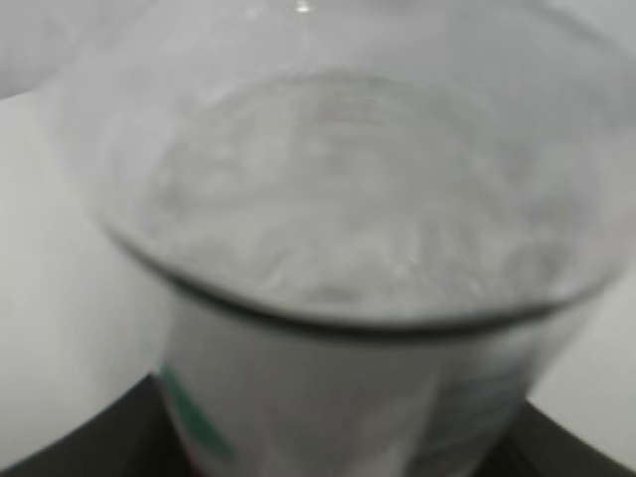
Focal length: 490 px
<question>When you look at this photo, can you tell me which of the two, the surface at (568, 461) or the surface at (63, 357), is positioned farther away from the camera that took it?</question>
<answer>The surface at (63, 357).</answer>
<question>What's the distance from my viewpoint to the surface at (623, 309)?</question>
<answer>17.5 cm.</answer>
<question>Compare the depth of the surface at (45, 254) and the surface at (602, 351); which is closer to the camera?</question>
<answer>The surface at (602, 351).</answer>
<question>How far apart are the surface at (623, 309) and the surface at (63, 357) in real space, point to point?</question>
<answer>19.3 cm.</answer>
